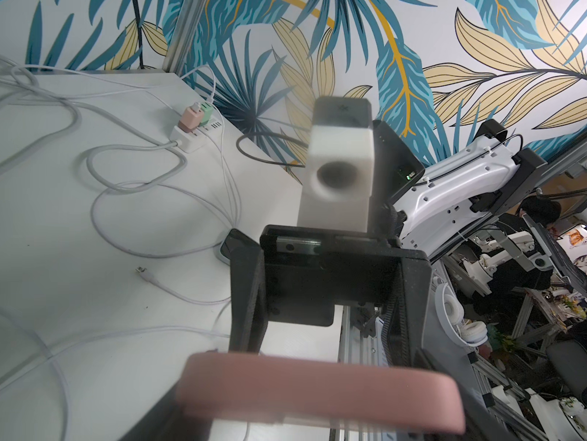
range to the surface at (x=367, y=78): 0.663m
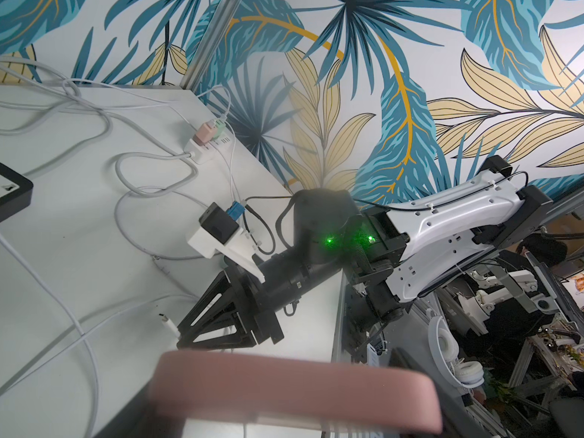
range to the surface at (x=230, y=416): 0.057m
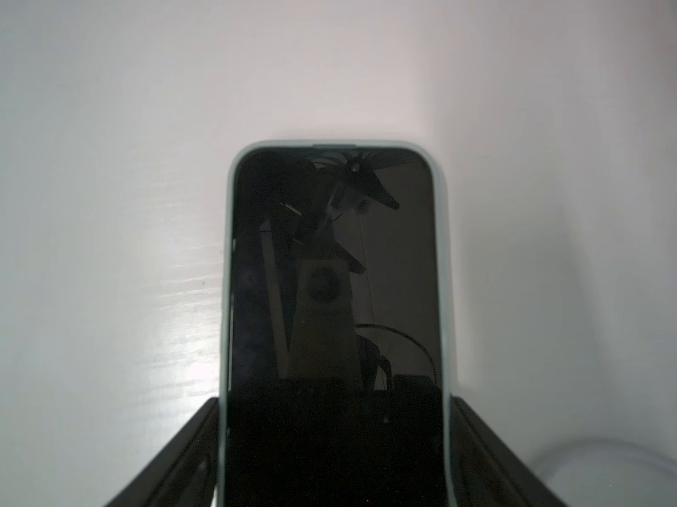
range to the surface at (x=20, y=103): 0.115m
